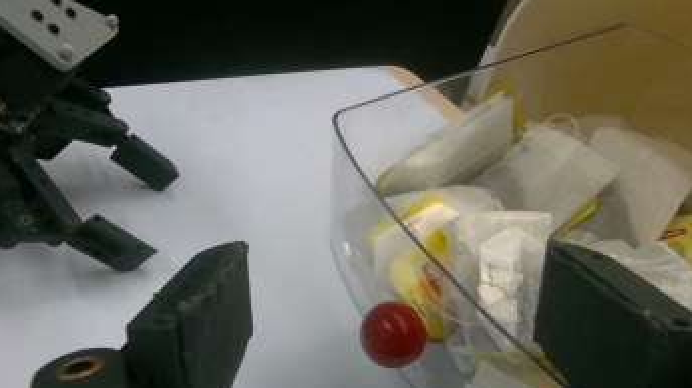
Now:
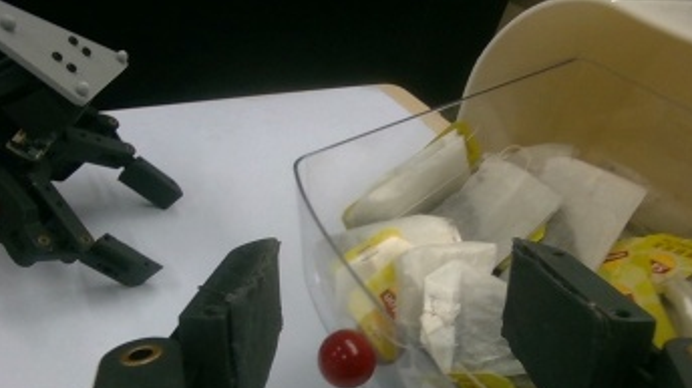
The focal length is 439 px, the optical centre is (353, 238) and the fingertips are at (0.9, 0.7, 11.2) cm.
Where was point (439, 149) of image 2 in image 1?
[484, 112]
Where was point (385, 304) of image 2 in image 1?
[429, 276]
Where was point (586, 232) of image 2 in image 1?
[641, 207]
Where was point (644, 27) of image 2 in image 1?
out of view
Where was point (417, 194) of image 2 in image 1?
[457, 161]
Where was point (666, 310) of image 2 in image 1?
out of view
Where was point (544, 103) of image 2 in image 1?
[590, 69]
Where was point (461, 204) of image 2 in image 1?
[503, 174]
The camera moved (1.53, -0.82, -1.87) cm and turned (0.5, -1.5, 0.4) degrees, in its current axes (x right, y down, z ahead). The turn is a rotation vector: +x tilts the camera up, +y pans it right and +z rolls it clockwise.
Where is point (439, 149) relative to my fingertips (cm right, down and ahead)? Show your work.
Match in image 1: (484, 112)
Lens distortion: small
Corrected for the turn = (484, 112) rotated by (-0.5, 1.5, -0.4) degrees = (495, 114)
Shift in x = 495 − 439 = 56 px
Pixels from centre = 495 − 353 = 142 px
Depth = (focal length × move right − pixels from centre × move ahead) ÷ shift = (439 × 1.53 − 142 × (-1.87)) ÷ 56 = (671.67 − (-265.54)) ÷ 56 = 937.21 ÷ 56 = 16.7 cm
Right of the camera = (x − centre x) × depth ÷ focal length = (439 − 353) × 16.7 ÷ 439 = 3.3 cm
Down from the camera = (y − centre y) × depth ÷ focal length = (149 − 238) × 16.7 ÷ 439 = -3.4 cm
From the fingertips = (right, down, depth) − fingertips = (3.3, -3.4, 16.7) − (0.9, 0.7, 11.2) = (2.4, -4.1, 5.5) cm
Between the fingers? no
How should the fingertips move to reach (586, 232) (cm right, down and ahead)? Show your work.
Match in image 1: (641, 207)
Lens distortion: small
Corrected for the turn = (641, 207) rotated by (-0.5, 1.5, -0.4) degrees = (657, 208)
Shift in x = 657 − 586 = 71 px
Pixels from centre = 657 − 353 = 304 px
Depth = (focal length × move right − pixels from centre × move ahead) ÷ shift = (439 × 1.53 − 304 × (-1.87)) ÷ 71 = (671.67 − (-568.48)) ÷ 71 = 1240.15 ÷ 71 = 17.5 cm
Right of the camera = (x − centre x) × depth ÷ focal length = (586 − 353) × 17.5 ÷ 439 = 9.3 cm
Down from the camera = (y − centre y) × depth ÷ focal length = (232 − 238) × 17.5 ÷ 439 = -0.2 cm
From the fingertips = (right, down, depth) − fingertips = (9.3, -0.2, 17.5) − (0.9, 0.7, 11.2) = (8.4, -0.9, 6.3) cm
Between the fingers? no
